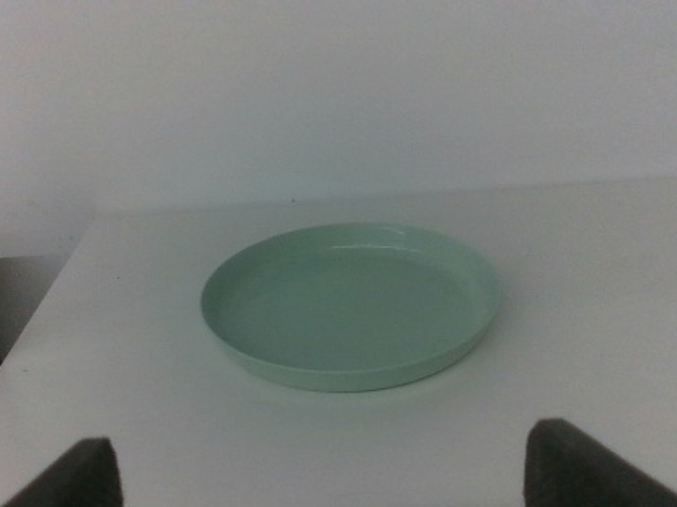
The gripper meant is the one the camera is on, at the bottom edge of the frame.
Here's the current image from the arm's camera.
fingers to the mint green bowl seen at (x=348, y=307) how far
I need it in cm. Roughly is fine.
36

